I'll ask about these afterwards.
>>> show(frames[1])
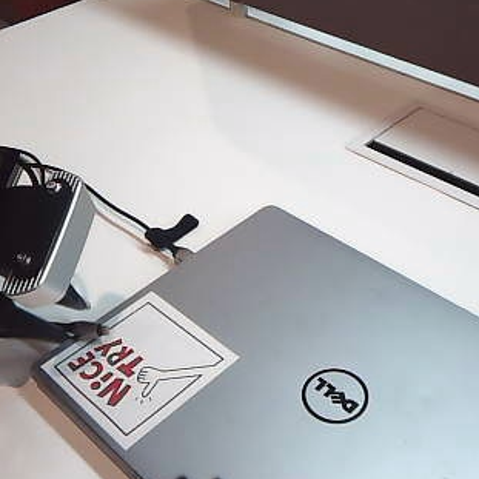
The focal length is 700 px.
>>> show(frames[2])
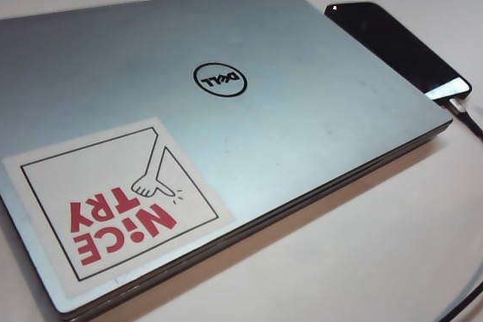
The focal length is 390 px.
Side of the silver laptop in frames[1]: right.
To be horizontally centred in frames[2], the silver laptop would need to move right.
